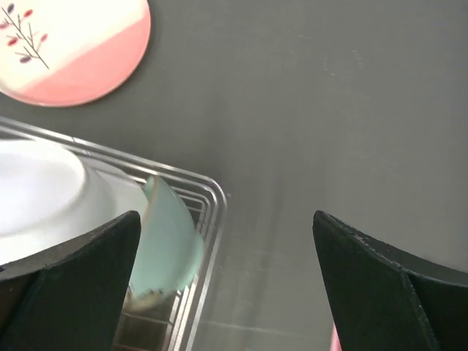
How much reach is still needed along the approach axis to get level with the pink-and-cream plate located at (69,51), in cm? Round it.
~25 centimetres

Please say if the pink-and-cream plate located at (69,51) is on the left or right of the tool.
left

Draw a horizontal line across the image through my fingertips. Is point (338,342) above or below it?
below

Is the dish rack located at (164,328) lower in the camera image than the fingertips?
yes

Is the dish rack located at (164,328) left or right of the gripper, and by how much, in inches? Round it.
left by 3 inches

